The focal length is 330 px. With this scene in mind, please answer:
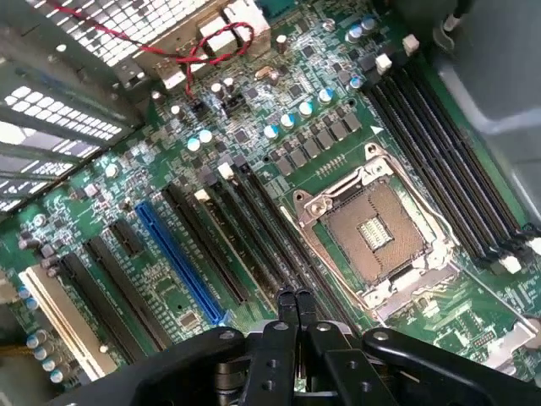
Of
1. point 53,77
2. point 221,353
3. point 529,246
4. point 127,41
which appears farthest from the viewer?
point 529,246

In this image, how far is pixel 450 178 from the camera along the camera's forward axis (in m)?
0.21

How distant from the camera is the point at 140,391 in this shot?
75 mm

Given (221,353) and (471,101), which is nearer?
(221,353)

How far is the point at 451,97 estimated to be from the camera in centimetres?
21.5

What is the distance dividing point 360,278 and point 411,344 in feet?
0.39

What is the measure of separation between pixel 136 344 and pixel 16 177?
12.5 cm

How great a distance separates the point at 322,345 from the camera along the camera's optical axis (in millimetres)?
100

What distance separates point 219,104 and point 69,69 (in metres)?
0.09

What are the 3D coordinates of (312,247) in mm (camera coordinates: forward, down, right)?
(217, 26, 28)

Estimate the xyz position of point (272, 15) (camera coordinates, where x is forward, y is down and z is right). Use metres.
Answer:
(0.209, -0.121, 0.002)

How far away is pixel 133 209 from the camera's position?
0.717 ft

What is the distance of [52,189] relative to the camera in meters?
0.22

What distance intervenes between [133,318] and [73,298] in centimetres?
4.3

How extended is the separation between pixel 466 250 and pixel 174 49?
22.3cm

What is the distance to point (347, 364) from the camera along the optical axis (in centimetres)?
8.5

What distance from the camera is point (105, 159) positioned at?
0.22 metres

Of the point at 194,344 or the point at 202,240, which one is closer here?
the point at 194,344

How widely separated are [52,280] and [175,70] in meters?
0.15

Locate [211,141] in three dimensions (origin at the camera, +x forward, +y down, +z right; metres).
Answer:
(0.214, -0.042, -0.037)

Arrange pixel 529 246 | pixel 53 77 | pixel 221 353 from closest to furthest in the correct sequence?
1. pixel 221 353
2. pixel 53 77
3. pixel 529 246

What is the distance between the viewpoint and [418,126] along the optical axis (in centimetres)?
21.2

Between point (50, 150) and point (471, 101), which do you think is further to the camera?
point (471, 101)
